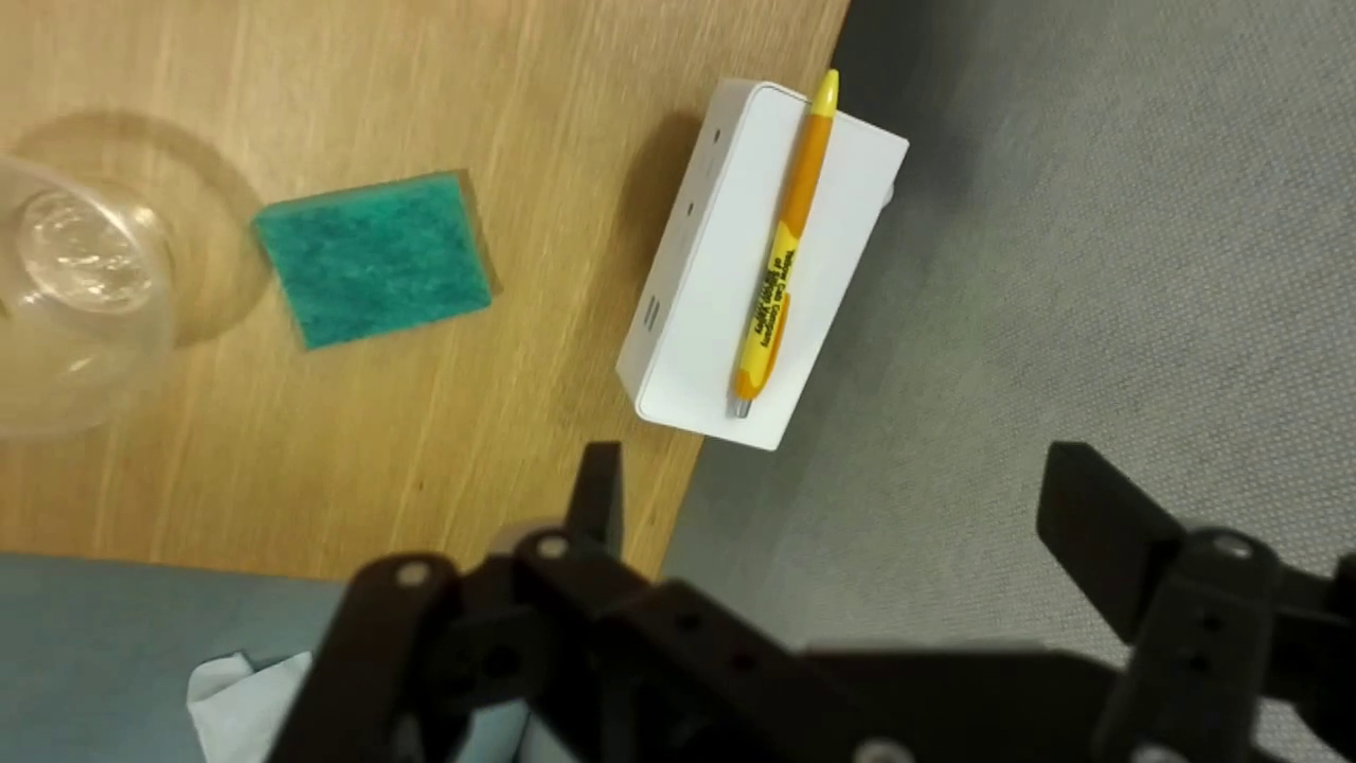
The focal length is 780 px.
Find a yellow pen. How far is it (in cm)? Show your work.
Pixel: (774, 298)
Edge pixels: (741, 418), (835, 71)
Apparent size = √((835 - 741)² + (418 - 71)²) = 360 px
Physical size ≈ 13.9 cm
Distance from the camera = focal length · physical size / apparent size = 780 · 13.9 / 360 = 30.1 cm
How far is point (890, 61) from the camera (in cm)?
45.2
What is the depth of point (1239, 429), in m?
0.259
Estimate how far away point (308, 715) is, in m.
0.083
